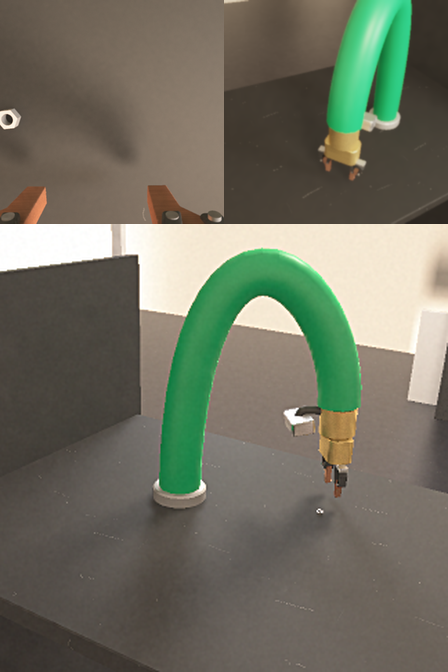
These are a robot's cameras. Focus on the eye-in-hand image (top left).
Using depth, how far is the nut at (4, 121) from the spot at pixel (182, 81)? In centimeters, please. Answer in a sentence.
The distance separating the nut at (4, 121) and the spot at pixel (182, 81) is roughly 9.7 cm.
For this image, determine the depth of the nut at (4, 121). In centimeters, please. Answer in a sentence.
Along the camera's viewing axis, the nut at (4, 121) is 12.8 cm out.
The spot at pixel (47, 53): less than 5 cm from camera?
No
